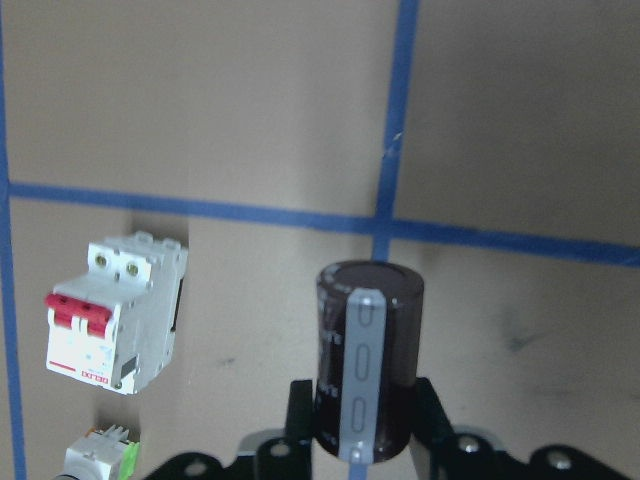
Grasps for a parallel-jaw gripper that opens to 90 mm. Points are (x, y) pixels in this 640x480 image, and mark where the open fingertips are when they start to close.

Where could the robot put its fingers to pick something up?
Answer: [[121, 396], [127, 234]]

